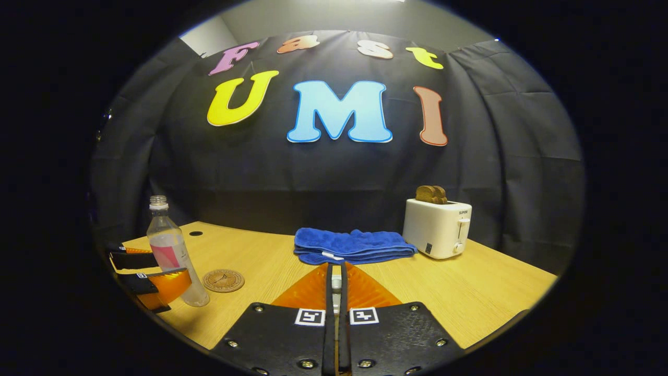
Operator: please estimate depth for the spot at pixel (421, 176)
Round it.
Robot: About 23 inches.
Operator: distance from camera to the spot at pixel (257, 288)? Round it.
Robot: Roughly 9 inches.
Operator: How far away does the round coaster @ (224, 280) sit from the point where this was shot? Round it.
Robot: Around 9 inches.
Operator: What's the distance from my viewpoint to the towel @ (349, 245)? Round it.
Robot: It's roughly 17 inches from the lens.
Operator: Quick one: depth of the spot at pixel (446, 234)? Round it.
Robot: 13 inches, roughly.
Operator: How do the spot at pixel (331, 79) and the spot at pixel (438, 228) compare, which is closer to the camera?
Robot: The spot at pixel (438, 228) is closer to the camera.
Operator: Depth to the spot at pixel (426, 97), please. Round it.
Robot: It's about 22 inches away.
